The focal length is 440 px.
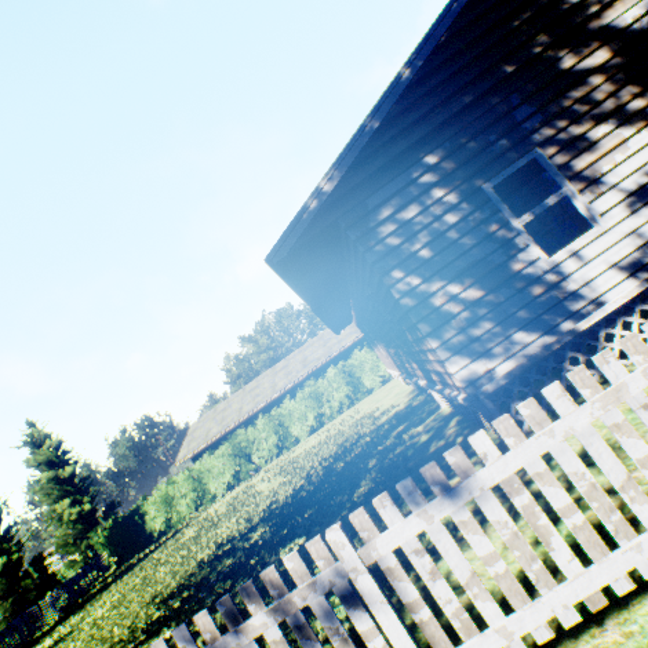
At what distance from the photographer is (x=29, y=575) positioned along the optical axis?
2387cm

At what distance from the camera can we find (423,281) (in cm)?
701

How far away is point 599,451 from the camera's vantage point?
2.96 metres

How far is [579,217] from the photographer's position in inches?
658

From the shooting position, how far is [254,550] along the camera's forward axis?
10.1m

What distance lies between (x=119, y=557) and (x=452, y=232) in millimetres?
31820

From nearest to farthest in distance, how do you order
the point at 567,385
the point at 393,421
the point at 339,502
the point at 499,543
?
the point at 499,543
the point at 567,385
the point at 339,502
the point at 393,421

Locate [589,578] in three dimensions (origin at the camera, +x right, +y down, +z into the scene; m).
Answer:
(1.61, 1.55, 2.87)

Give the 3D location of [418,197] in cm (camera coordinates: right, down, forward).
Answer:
(149, -203, 712)

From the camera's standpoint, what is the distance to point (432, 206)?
23.3 feet

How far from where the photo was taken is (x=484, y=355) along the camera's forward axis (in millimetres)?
6854

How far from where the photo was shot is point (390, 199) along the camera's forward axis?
7.15 meters

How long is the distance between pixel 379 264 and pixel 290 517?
7.21 metres

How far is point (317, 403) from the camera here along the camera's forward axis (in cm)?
2861

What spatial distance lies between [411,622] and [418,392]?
12.5 metres

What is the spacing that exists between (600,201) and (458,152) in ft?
7.25

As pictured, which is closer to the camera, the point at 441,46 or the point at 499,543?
the point at 499,543

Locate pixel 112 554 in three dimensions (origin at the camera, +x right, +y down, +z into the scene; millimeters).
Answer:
(-14124, 15305, 28806)

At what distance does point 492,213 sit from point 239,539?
10744 millimetres

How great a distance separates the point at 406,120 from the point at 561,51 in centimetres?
259

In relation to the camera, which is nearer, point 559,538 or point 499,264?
point 559,538

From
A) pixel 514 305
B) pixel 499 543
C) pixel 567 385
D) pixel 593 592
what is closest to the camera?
pixel 593 592

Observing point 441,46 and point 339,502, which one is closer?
point 441,46
